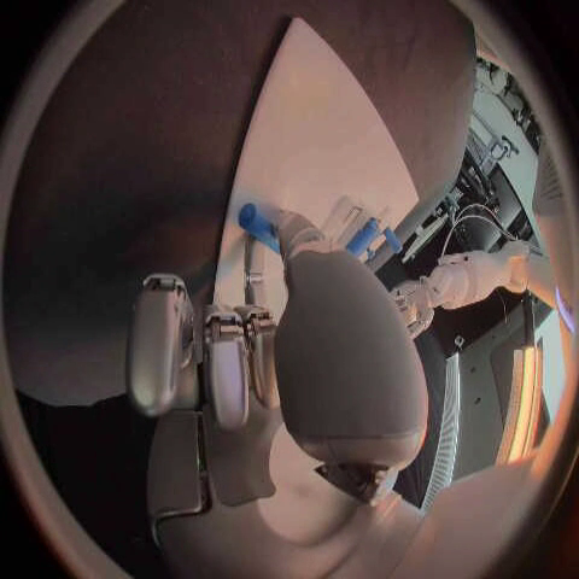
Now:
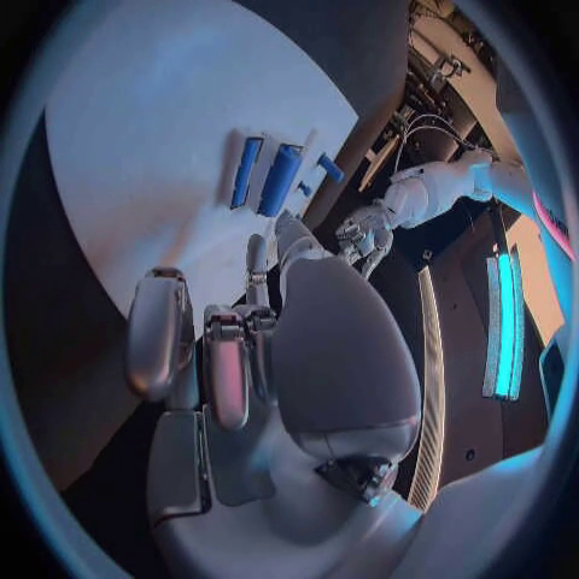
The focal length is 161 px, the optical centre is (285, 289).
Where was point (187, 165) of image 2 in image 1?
[309, 209]
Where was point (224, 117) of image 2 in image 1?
[342, 185]
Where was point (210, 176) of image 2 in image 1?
[317, 223]
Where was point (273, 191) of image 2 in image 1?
[354, 250]
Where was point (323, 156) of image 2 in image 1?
[387, 228]
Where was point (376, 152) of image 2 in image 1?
[425, 227]
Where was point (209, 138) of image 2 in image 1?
[329, 196]
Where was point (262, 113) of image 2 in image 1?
[362, 190]
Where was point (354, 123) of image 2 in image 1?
[414, 204]
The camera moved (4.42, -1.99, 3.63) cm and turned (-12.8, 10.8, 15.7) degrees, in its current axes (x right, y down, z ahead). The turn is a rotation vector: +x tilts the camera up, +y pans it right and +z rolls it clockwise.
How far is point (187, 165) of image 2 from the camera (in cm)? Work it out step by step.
Match in image 1: (309, 209)
Lens distortion: too large to triangulate
Depth by eye ≈ 8.6 cm
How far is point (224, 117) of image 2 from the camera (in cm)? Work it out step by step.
Match in image 1: (342, 185)
Lens distortion: too large to triangulate
Depth by eye ≈ 8.2 cm
